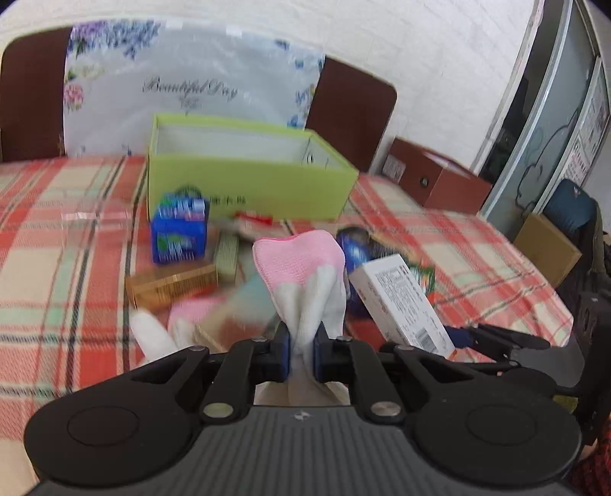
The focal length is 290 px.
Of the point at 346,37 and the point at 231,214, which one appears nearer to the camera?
the point at 231,214

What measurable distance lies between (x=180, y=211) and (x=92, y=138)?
332 mm

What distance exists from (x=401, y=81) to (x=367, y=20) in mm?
180

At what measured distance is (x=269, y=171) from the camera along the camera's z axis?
321 millimetres

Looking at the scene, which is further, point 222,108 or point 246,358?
point 222,108

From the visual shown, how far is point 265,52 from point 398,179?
0.428 metres

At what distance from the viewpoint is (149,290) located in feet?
0.675

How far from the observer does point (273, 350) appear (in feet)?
0.337

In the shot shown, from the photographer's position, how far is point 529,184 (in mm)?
1098

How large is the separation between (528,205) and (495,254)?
108.1 centimetres

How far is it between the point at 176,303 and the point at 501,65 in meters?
1.083

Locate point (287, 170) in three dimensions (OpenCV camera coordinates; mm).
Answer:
(-17, -105, 331)

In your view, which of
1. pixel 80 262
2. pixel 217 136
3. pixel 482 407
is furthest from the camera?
pixel 217 136

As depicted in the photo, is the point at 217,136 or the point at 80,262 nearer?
the point at 80,262

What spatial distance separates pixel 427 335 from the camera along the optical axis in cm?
22.2

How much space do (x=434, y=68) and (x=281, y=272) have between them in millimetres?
723

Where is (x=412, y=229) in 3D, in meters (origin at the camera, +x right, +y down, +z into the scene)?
(0.208, -0.054, 0.507)

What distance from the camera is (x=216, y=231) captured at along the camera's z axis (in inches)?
12.81

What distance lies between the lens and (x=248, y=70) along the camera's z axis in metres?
0.417

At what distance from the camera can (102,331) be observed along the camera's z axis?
18.6 cm

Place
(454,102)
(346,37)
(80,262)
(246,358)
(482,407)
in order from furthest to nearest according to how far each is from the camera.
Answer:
(454,102) → (346,37) → (80,262) → (246,358) → (482,407)

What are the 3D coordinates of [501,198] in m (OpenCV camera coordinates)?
(0.903, -0.268, 1.034)

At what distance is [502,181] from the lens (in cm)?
95.9
